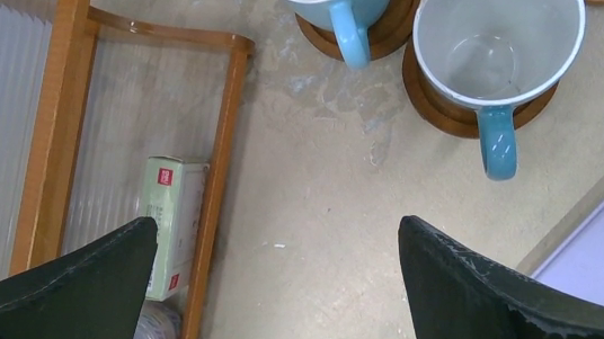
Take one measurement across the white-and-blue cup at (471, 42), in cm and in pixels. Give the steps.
Actual size ≈ 7.7 cm
Edge pixels: (417, 13), (552, 85)
Size in the image = √((552 − 417)² + (85 − 13)²) = 153 px
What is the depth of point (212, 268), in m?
0.392
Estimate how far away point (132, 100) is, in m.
0.427
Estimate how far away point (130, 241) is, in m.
0.124
